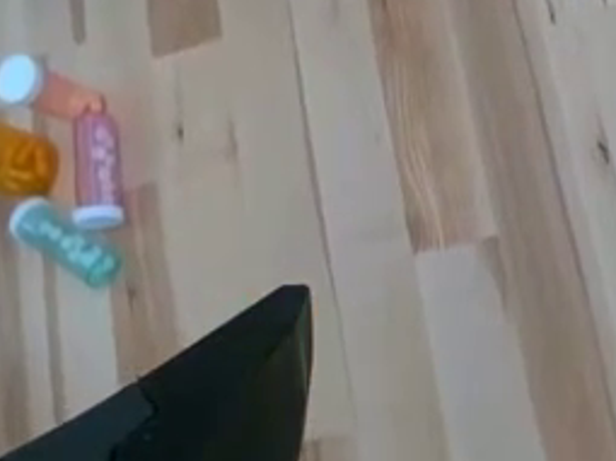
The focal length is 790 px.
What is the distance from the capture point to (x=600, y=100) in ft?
1.182

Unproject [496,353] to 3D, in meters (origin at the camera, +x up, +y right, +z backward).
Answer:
(-0.059, 0.090, -0.367)

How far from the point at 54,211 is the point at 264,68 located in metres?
0.147

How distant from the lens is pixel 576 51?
1.207 feet

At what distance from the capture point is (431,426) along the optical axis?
37.6 cm

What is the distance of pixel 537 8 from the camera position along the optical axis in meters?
0.378

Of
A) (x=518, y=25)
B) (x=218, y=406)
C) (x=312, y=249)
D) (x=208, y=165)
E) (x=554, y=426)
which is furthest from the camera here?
(x=208, y=165)

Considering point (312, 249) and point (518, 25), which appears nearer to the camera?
point (518, 25)

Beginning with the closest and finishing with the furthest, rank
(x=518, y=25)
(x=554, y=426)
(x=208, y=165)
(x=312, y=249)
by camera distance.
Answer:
1. (x=554, y=426)
2. (x=518, y=25)
3. (x=312, y=249)
4. (x=208, y=165)

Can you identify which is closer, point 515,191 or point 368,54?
point 515,191

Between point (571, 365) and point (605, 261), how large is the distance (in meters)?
0.051

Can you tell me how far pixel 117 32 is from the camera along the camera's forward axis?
0.481 metres

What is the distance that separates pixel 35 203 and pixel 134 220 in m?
0.056

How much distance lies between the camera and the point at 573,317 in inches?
13.95

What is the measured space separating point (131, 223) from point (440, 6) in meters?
0.211

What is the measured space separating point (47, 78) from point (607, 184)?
298 mm

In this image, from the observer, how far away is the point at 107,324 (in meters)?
0.456

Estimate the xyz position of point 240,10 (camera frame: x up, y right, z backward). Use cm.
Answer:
(12.6, -3.7, -44.8)

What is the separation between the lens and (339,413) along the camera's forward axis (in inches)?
15.55

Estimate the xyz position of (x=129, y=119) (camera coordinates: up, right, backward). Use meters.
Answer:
(0.065, -0.102, -0.468)

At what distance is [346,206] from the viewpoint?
407 mm

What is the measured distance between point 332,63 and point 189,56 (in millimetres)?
89

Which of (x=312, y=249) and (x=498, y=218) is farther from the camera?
(x=312, y=249)
